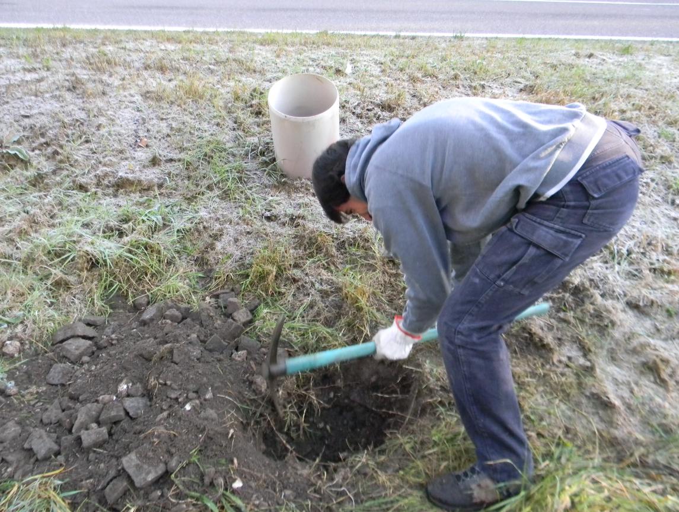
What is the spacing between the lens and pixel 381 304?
2510 mm

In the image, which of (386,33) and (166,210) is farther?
(386,33)

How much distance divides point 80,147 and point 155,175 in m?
0.71

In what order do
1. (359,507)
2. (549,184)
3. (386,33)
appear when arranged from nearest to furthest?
(549,184), (359,507), (386,33)

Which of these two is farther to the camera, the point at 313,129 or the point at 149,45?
the point at 149,45

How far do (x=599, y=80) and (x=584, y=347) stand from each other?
3426 millimetres

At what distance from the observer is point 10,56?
4.80 m

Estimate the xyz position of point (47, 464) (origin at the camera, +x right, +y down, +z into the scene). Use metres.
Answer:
(-1.15, 0.82, 1.80)

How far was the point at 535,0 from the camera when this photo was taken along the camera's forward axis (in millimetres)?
9383

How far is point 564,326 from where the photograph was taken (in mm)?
2375

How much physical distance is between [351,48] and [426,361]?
14.1 ft

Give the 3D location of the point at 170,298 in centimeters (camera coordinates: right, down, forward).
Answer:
(-92, 23, 250)

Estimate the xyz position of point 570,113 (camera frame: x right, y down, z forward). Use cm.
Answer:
(75, -47, 150)

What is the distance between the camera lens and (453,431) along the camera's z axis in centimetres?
192

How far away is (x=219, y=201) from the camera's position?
10.3 feet

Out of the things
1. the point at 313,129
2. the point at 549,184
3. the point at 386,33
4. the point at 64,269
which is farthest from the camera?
the point at 386,33

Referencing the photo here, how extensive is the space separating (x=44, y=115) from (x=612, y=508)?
451 cm

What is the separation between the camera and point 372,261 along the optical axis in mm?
2719

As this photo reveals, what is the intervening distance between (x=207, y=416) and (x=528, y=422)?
136cm

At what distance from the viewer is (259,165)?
3455 mm

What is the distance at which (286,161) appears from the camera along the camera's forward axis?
334cm

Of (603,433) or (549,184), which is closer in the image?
(549,184)

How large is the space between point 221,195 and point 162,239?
579mm
